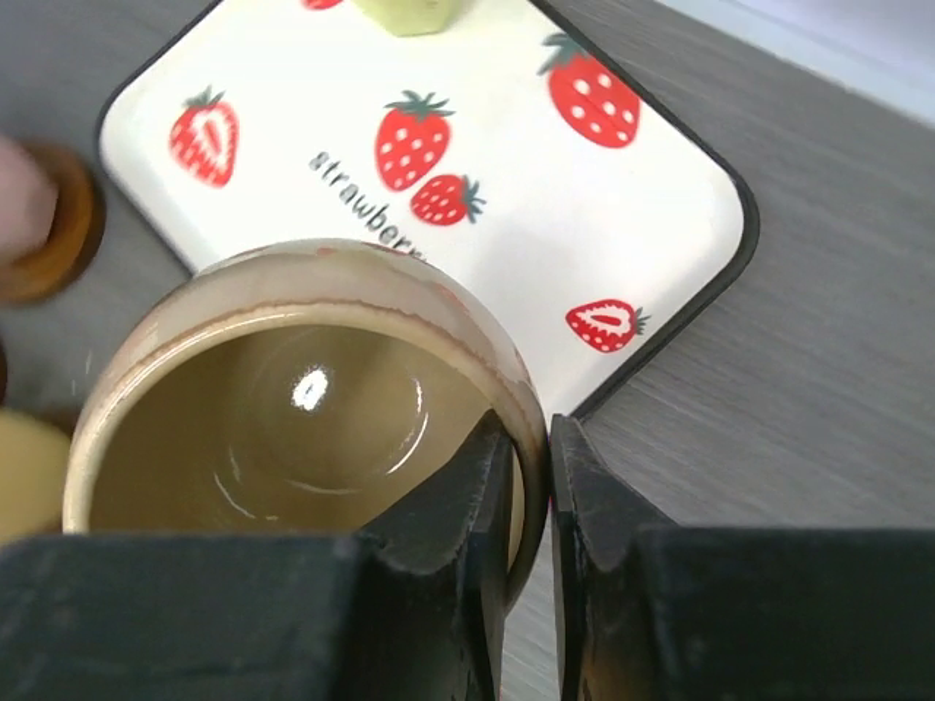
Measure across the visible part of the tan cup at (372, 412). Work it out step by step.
Real size ≈ 7.8 cm
Edges: (106, 369), (545, 440)
Apparent size = sqrt((545 - 106)^2 + (440 - 369)^2) = 445 px
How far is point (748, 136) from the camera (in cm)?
36.3
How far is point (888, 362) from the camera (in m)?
0.336
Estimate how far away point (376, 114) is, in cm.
38.8
